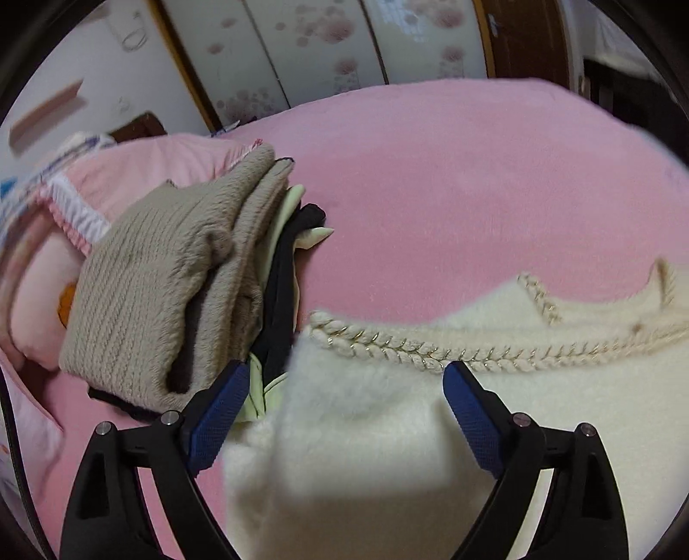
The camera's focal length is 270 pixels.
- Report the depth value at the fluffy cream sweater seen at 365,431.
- About 136 millimeters.
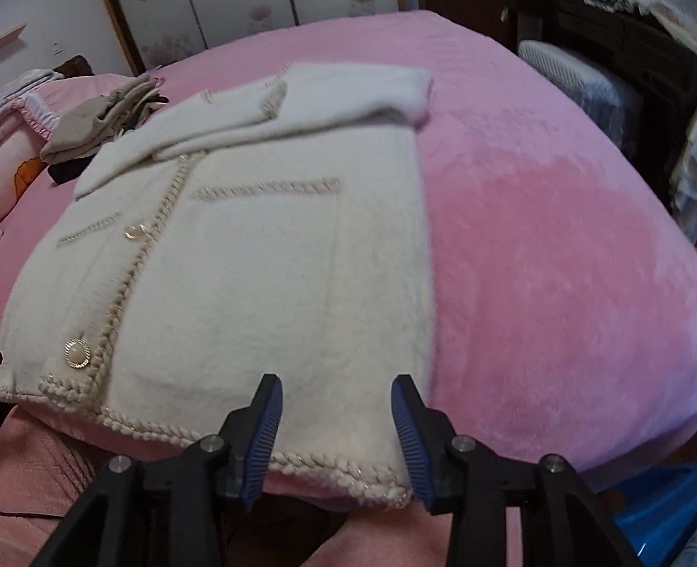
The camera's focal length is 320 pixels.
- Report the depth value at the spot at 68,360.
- About 174 millimeters.
